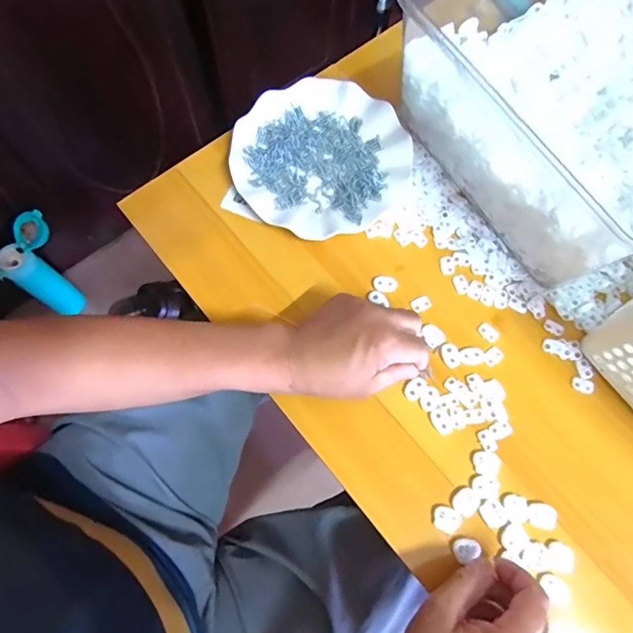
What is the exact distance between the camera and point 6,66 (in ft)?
2.00

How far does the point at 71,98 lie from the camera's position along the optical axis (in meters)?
0.71

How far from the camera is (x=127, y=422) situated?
0.48 m

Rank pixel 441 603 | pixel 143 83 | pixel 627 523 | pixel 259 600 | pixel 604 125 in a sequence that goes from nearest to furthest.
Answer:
pixel 441 603 → pixel 627 523 → pixel 259 600 → pixel 604 125 → pixel 143 83

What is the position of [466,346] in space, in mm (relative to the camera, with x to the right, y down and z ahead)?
(142, 29, 442)

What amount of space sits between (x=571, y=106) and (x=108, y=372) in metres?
0.52

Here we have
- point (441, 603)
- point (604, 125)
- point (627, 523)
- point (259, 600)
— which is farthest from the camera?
point (604, 125)

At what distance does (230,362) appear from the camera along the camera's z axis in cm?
36.6

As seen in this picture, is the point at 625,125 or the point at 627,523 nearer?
the point at 627,523

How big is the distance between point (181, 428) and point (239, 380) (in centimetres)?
18.0

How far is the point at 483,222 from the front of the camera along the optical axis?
47.8cm

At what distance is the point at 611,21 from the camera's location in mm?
505

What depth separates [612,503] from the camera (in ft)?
1.30

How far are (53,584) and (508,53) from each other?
63.0cm

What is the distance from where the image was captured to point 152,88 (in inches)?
31.00

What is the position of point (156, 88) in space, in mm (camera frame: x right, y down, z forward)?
(-274, -388, 791)

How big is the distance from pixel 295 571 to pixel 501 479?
21.0 cm

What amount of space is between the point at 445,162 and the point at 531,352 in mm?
209

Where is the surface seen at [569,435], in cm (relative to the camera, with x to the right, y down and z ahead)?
(22.5, 10.7, 41.7)

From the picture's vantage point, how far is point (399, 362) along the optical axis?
379 mm

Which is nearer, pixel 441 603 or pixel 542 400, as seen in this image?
pixel 441 603

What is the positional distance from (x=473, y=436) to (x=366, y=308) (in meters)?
0.15
